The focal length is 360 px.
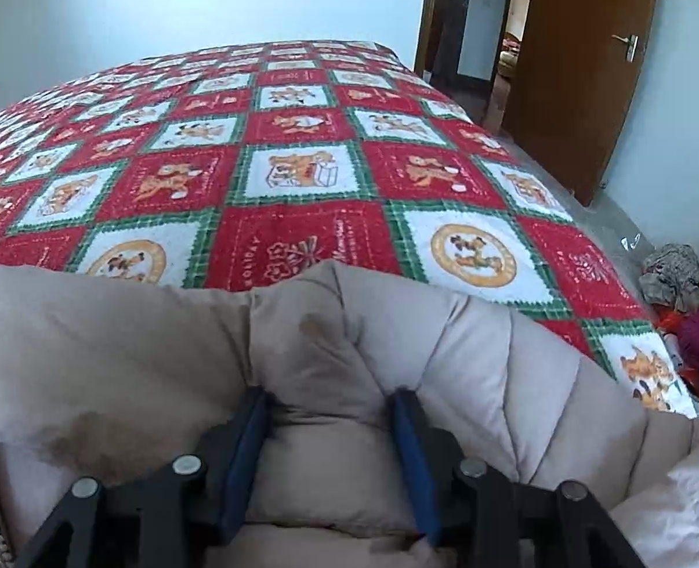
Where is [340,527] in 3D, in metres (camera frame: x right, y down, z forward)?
(-0.002, 0.066, 0.081)

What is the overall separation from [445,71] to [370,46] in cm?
295.1

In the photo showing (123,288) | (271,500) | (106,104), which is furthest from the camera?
(106,104)

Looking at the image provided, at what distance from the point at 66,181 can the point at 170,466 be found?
0.939 ft

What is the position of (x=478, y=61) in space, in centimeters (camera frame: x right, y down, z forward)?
(136.8, -234.6, 302.4)

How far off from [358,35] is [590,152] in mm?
1338

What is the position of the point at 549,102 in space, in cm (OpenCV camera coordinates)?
(121.3, -111.0, 170.5)

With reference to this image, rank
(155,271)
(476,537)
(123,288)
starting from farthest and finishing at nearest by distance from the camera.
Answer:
1. (155,271)
2. (123,288)
3. (476,537)

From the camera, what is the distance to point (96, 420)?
8.2 centimetres

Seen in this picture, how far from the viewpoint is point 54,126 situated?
0.343m

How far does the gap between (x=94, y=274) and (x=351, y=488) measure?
16.3cm

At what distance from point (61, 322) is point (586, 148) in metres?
2.093

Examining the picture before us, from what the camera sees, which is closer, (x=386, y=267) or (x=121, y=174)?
(x=386, y=267)

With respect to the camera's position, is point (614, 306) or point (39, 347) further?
point (614, 306)

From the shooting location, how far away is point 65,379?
8.5 centimetres

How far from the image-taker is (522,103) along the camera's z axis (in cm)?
196.8

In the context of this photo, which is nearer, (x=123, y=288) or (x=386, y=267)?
(x=123, y=288)

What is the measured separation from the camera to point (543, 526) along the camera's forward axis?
0.056 metres

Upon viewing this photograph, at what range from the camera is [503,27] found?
2.714 metres

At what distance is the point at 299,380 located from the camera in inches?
4.29

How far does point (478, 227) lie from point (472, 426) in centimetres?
13.1

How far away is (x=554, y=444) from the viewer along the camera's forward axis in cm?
10.4

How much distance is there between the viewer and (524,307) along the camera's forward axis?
0.163 meters
